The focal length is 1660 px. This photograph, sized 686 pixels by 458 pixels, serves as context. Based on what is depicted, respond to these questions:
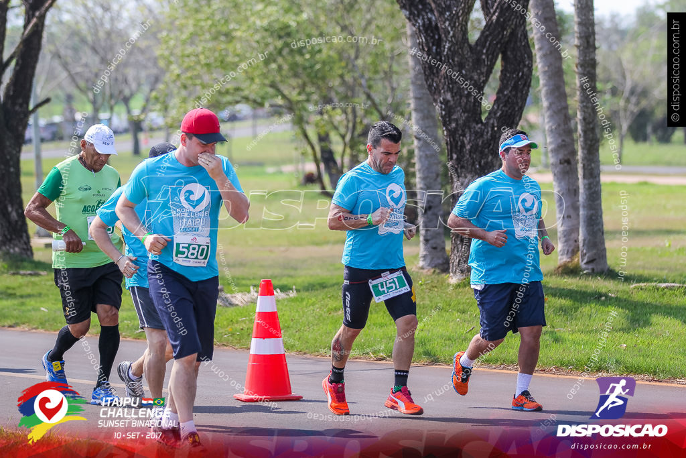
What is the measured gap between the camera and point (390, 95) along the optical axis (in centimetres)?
5125

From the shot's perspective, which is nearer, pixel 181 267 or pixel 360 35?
pixel 181 267

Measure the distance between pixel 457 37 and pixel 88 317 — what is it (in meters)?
9.08

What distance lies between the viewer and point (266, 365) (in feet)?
45.3

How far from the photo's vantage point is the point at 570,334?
1823 cm

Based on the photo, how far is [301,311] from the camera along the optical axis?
2234cm

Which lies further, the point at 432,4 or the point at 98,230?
the point at 432,4

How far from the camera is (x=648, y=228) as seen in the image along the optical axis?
4409 cm

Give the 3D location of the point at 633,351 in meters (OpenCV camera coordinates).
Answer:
(2.92, 1.23, 16.70)

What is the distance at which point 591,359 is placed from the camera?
1630 cm

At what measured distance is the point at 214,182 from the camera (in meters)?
10.5

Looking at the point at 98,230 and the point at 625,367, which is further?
the point at 625,367

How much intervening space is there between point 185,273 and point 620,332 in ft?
28.6

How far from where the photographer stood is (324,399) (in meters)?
14.0

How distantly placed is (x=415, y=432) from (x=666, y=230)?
106 feet

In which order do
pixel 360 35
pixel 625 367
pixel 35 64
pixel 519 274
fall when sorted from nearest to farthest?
pixel 519 274 < pixel 625 367 < pixel 35 64 < pixel 360 35

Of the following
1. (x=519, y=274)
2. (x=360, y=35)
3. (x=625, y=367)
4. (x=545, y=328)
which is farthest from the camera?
(x=360, y=35)

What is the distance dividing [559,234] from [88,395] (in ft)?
43.3

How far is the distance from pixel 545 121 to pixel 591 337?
7690 millimetres

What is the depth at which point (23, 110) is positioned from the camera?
3278 centimetres

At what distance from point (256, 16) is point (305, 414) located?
1490 inches

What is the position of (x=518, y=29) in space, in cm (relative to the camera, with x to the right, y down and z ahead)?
(230, -262, 2180)

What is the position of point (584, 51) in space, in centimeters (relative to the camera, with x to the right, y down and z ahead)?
(340, -249, 2341)
